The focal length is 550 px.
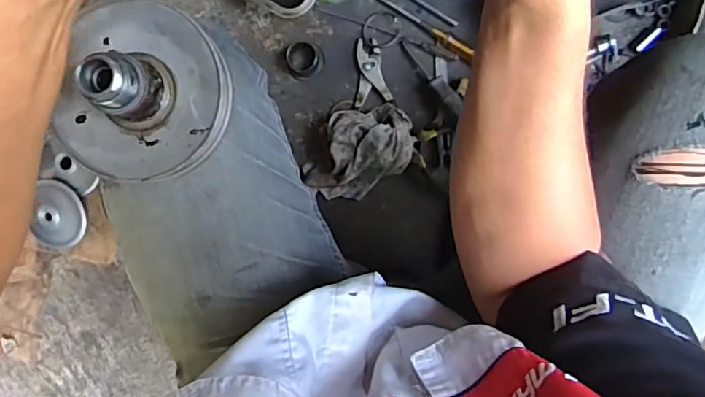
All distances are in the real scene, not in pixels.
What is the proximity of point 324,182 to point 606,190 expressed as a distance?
481 mm

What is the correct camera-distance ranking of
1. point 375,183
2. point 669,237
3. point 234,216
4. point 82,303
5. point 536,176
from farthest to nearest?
point 82,303 > point 375,183 > point 234,216 > point 669,237 > point 536,176

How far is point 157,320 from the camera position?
1.634ft

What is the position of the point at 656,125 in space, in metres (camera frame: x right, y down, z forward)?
(0.210, -0.050, 0.380)

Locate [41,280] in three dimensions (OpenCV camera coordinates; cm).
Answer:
(-53.4, 14.1, 94.1)

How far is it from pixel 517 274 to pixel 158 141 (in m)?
0.28

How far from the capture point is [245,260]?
47.2 cm

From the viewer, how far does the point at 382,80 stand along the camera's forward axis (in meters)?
0.84

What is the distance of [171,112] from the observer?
1.371 feet

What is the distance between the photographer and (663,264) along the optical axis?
15.24 inches

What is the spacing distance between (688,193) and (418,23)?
55.0 cm

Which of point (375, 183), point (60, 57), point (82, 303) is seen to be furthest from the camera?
point (82, 303)

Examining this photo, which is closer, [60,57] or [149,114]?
[60,57]

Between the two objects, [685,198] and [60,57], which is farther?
[685,198]

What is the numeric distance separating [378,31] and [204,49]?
1.605 feet

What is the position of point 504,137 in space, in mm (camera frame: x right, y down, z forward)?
(92, -37, 335)

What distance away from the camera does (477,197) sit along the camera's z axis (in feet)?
1.20

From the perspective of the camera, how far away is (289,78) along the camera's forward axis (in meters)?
0.87

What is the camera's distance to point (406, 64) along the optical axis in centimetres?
83.6

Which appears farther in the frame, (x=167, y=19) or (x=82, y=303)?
(x=82, y=303)

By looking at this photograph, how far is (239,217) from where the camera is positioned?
0.46 m

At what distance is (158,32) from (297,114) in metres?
0.47

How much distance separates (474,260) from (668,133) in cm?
15.7
